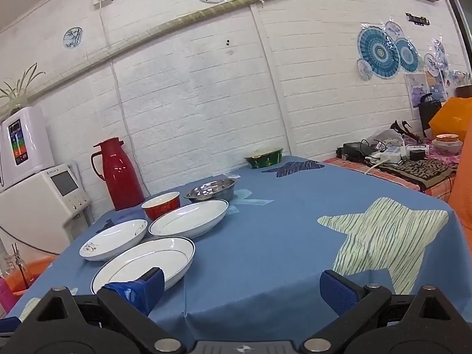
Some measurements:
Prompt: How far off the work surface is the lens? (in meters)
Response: The lens's height over the work surface is 0.183 m.

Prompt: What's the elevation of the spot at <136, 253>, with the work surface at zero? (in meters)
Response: Measured up from the work surface, the spot at <136, 253> is at 0.020 m.

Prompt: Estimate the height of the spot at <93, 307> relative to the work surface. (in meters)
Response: The spot at <93, 307> is 0.140 m above the work surface.

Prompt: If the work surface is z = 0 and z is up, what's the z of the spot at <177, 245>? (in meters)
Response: Relative to the work surface, the height of the spot at <177, 245> is 0.021 m.

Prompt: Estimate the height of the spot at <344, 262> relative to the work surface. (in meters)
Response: Relative to the work surface, the height of the spot at <344, 262> is 0.000 m.

